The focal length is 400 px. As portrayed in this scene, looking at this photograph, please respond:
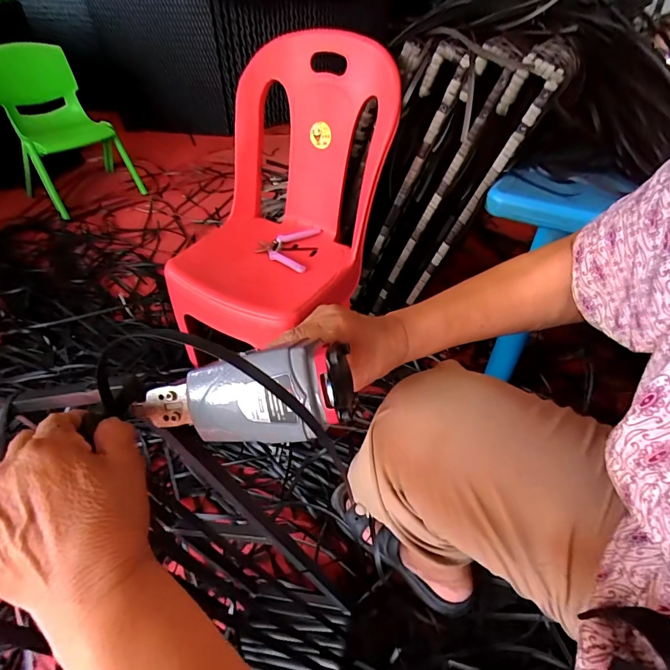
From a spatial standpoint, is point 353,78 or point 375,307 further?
point 375,307

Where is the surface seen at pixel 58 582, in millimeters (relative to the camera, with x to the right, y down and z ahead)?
(-135, 121, 192)

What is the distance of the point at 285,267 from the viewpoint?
0.829 meters

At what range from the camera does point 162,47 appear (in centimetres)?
202.7

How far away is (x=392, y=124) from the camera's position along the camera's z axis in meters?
0.754

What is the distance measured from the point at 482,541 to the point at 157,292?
3.811 ft

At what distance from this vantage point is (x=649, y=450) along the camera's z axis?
0.236 m

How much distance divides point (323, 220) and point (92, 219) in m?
1.223

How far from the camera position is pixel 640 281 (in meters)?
0.280

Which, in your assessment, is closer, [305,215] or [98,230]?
[305,215]

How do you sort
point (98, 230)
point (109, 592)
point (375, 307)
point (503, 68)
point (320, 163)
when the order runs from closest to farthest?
1. point (109, 592)
2. point (503, 68)
3. point (320, 163)
4. point (375, 307)
5. point (98, 230)

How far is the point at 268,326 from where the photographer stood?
0.677 meters

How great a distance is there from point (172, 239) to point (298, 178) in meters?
0.781

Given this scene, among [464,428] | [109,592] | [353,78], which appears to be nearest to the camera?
[109,592]

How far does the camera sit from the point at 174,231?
1525 mm

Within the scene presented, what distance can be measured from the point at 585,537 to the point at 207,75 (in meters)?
2.540

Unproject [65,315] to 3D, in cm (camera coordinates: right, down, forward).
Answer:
(-76.6, -5.5, 111.9)

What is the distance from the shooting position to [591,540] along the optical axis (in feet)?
1.006

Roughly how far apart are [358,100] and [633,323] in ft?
2.120

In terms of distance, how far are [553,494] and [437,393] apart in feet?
0.380

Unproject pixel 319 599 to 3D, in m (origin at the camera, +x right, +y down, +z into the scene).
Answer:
(-0.023, 0.397, 0.594)

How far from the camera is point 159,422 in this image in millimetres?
293

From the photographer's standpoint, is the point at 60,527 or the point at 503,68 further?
the point at 503,68
